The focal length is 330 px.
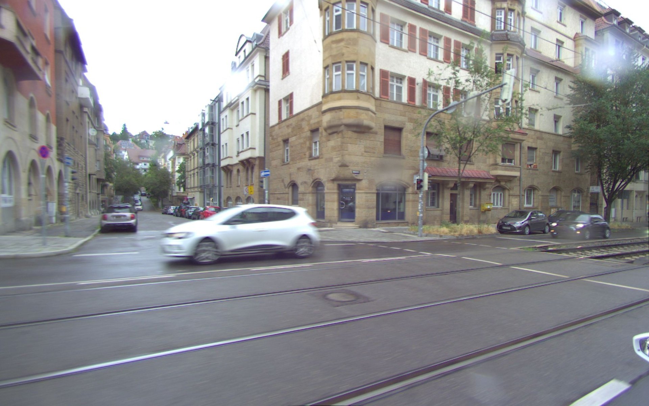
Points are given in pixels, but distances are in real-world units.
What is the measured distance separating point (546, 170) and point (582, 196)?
293 inches

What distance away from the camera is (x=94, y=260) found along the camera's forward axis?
749cm

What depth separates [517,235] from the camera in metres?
17.5

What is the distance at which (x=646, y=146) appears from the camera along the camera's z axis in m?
24.0

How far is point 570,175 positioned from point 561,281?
3253 cm

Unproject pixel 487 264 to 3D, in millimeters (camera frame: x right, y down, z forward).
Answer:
(4000, 1409, 8275)

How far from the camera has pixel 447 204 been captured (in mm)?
23527

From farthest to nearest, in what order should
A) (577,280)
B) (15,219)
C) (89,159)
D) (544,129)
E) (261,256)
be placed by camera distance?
(89,159)
(544,129)
(15,219)
(261,256)
(577,280)

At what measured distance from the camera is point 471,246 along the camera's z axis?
39.6ft

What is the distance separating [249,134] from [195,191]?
31456mm

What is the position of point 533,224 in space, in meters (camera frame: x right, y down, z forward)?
(13.06, 1.17, 21.00)

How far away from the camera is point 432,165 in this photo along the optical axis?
22177 millimetres

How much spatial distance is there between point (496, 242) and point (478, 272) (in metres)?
7.10

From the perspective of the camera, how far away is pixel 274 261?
28.8 feet

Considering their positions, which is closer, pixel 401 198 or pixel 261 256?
pixel 261 256

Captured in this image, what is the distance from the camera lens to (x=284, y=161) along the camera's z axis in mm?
25699

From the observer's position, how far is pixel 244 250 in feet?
27.3

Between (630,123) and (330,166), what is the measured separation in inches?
969

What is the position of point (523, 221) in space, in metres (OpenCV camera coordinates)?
(11.96, 0.95, 20.29)

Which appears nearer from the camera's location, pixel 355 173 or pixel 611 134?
pixel 355 173

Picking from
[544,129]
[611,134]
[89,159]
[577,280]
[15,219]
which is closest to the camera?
[577,280]

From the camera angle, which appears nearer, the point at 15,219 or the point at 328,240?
the point at 328,240

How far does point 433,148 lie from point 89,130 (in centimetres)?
4877
